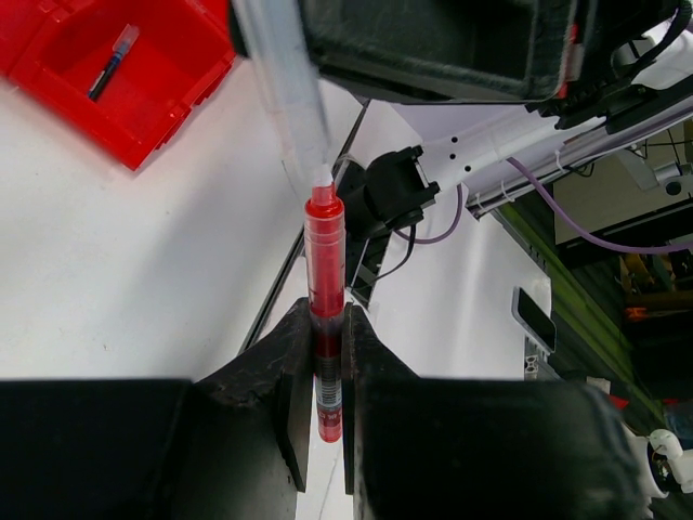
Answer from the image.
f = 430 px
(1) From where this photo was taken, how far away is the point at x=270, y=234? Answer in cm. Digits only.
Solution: 51.4
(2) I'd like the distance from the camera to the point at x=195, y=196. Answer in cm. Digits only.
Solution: 46.3
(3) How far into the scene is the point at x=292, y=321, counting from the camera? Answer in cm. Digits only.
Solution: 12.0
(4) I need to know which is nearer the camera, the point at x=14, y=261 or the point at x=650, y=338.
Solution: point at x=14, y=261
